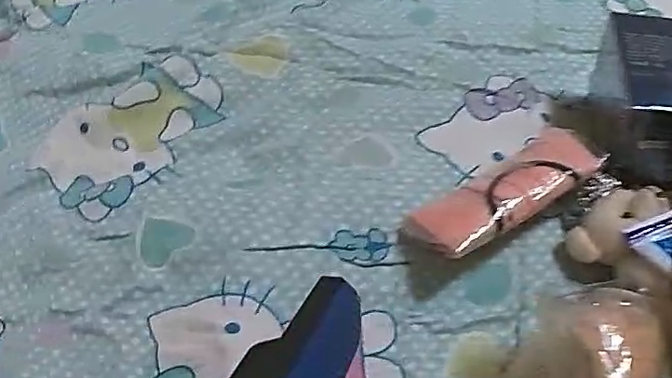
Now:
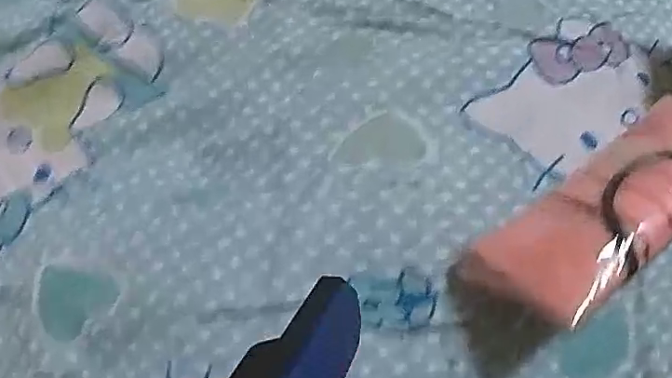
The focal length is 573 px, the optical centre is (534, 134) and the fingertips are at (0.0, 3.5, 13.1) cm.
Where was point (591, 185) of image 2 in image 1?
[485, 180]
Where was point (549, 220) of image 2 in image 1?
[458, 201]
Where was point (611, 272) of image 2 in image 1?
[484, 230]
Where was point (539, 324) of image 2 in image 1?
[451, 265]
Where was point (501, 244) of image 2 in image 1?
[429, 215]
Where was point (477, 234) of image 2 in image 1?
[416, 209]
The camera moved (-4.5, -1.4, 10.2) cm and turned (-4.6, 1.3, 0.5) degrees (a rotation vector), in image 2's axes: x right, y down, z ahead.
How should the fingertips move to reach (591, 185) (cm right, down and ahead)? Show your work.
Same point in image 1: (485, 180)
Lens distortion: small
With the camera's turn undone = (485, 180) rotated by (4.6, -1.3, -0.5) degrees = (472, 134)
Parallax in x = 472 - 591 = -119 px
Pixels from centre = 472 - 534 = -62 px
Depth = (focal length × move right - pixels from centre × move ahead) / parallax = (573 × (-4.5) - (-62) × 10.2) / (-119) = (-2578.5 - (-632.4)) / (-119) = -1946.1 / (-119) = 16.4 cm
Right of the camera = (x - centre x) × depth / focal length = (591 - 534) × 16.4 / 573 = 1.6 cm
Down from the camera = (y - centre y) × depth / focal length = (185 - 134) × 16.4 / 573 = 1.5 cm
From the fingertips = (right, down, depth) - fingertips = (1.6, 1.5, 16.4) - (0.0, 3.5, 13.1) = (1.6, -2.0, 3.3) cm
Would closing now pinch that exact spot? no
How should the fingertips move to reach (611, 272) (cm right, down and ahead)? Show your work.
Same point in image 1: (484, 230)
Lens distortion: small
With the camera's turn undone = (484, 230) rotated by (4.6, -1.3, -0.5) degrees = (472, 184)
Parallax in x = 472 - 611 = -139 px
Pixels from centre = 472 - 534 = -62 px
Depth = (focal length × move right - pixels from centre × move ahead) / parallax = (573 × (-4.5) - (-62) × 10.2) / (-139) = (-2578.5 - (-632.4)) / (-139) = -1946.1 / (-139) = 14.0 cm
Right of the camera = (x - centre x) × depth / focal length = (611 - 534) × 14.0 / 573 = 1.9 cm
Down from the camera = (y - centre y) × depth / focal length = (272 - 134) × 14.0 / 573 = 3.4 cm
From the fingertips = (right, down, depth) - fingertips = (1.9, 3.4, 14.0) - (0.0, 3.5, 13.1) = (1.9, -0.1, 0.9) cm
Would closing now pinch that exact spot? maybe
